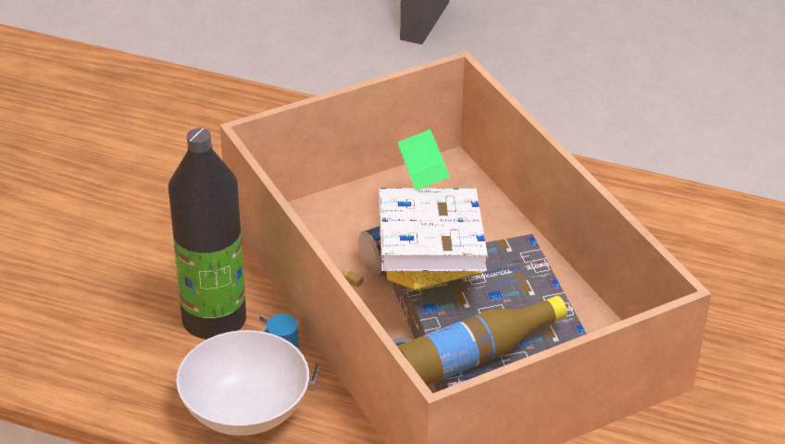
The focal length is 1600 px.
what is distance of the book @ (430, 229) to the camera
I need it in meters. Roughly is fine.
=> about 2.1 metres
Please give distance of the bowl @ (242, 381) from the book @ (430, 229). I need it in meters. Roughly is fine.
=> about 0.3 metres
I want to know how far the block @ (423, 160) is from the camera. I need it in meters. Roughly is fine.
=> about 2.2 metres
What distance separates point (485, 356) from the camera, in meters? Roughly is fine.
=> about 2.0 metres
